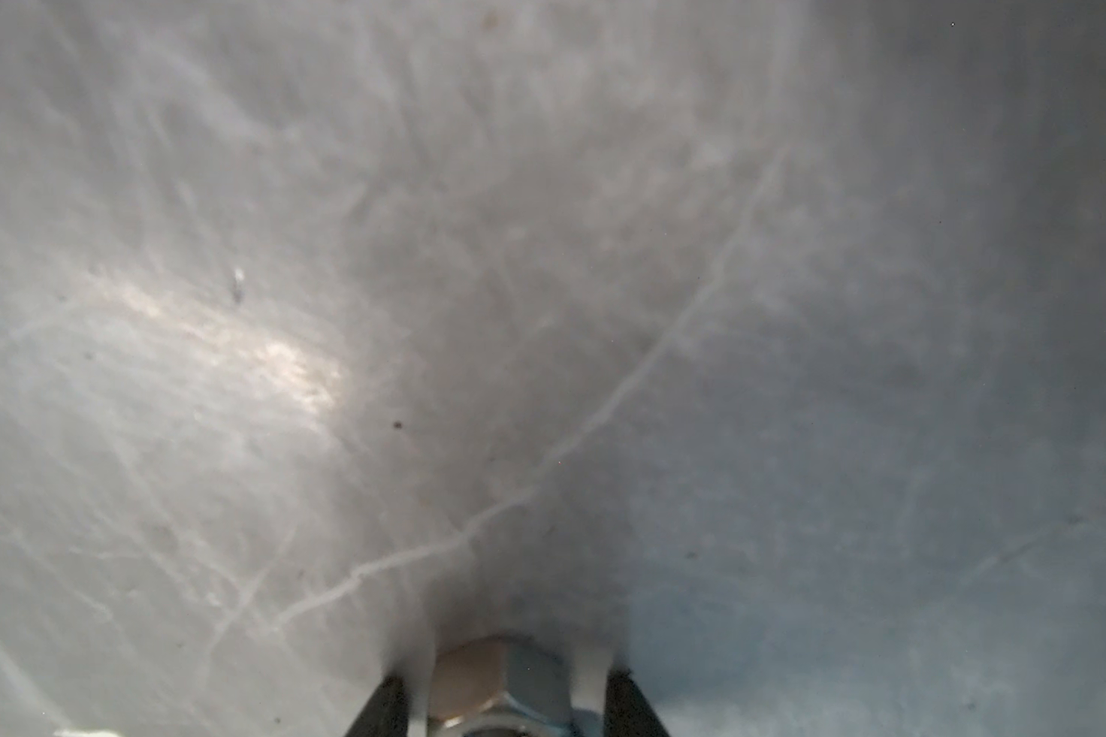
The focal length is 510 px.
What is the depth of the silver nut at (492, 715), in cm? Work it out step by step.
Real span ≈ 2.4 cm
Edge pixels: (428, 715), (571, 715)
Span in the image = 571 - 428 = 143 px
Depth = focal length × real span / span in the image = 510 × 2.4 / 143 = 8.6 cm
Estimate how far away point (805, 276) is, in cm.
6.1
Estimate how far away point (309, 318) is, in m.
0.063
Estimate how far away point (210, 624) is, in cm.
8.6
